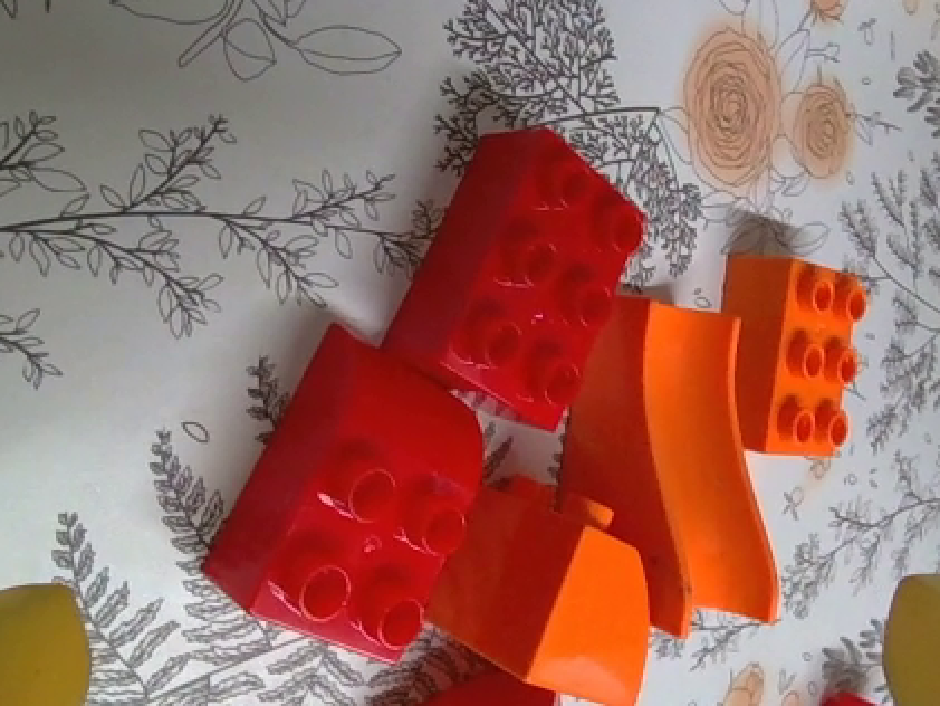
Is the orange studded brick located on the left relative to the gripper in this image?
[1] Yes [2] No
[2]
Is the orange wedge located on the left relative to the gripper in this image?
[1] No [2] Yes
[1]
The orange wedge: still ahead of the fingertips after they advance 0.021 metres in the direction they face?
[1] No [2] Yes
[2]
